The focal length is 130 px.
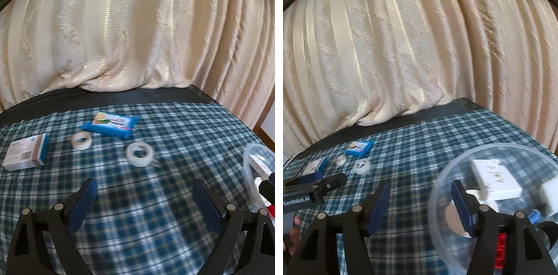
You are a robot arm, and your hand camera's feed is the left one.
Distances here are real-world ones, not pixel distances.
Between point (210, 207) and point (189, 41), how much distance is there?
0.580 m

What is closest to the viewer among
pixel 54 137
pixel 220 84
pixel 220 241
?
pixel 220 241

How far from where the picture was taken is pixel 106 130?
0.236 m

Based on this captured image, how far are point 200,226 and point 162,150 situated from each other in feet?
0.474

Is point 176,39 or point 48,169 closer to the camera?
point 48,169

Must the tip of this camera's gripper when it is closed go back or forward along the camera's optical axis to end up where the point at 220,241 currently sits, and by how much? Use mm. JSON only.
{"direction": "back", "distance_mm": 92}

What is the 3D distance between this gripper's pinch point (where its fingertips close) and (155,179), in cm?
6.5

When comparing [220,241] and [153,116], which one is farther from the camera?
[153,116]

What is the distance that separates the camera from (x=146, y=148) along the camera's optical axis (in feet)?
0.705

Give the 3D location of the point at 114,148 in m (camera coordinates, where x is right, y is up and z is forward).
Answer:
(-0.040, -0.019, 0.224)

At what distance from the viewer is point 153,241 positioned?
0.390ft

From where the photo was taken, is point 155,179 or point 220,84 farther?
point 220,84

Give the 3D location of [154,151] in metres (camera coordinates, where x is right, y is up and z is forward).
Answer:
(0.030, -0.025, 0.226)

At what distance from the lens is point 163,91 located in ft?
1.432

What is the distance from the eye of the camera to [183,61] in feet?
1.473

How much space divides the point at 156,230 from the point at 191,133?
0.216m

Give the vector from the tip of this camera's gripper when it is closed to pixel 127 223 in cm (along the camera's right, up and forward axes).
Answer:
(-2.0, -6.5, 0.6)

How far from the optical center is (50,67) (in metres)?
0.296

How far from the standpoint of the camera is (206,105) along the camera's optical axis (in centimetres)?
40.9

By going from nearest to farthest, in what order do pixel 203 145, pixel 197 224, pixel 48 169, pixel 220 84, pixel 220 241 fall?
pixel 220 241
pixel 197 224
pixel 48 169
pixel 203 145
pixel 220 84

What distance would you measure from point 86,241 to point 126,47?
48.9 cm

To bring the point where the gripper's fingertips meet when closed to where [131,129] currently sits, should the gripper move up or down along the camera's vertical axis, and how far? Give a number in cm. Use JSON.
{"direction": "up", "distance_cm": 5.5}

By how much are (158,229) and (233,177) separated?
177mm

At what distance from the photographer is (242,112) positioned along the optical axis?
0.890 meters

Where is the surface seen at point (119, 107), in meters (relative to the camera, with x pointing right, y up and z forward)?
(-0.047, 0.076, 0.326)

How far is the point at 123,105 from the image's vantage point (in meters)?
0.337

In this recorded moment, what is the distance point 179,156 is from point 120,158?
0.104 metres
